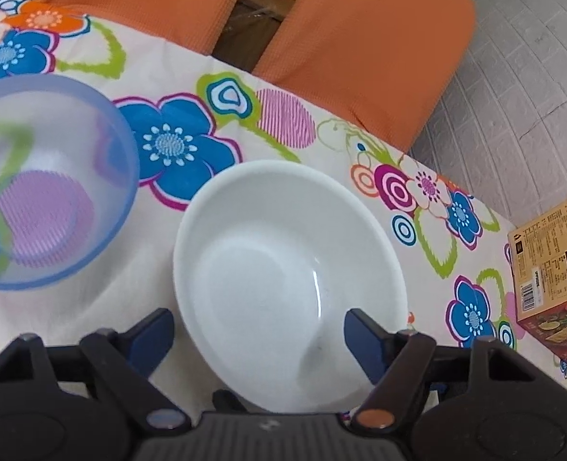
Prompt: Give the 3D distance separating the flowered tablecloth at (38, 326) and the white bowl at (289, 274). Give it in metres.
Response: 0.130 m

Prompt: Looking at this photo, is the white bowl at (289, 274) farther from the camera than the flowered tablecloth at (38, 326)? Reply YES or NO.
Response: YES

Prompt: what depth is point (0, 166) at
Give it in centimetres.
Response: 13.8 cm

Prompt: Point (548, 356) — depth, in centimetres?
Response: 33.7 cm

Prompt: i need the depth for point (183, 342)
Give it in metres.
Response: 0.155 m

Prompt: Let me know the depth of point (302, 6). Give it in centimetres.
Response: 55.5 cm

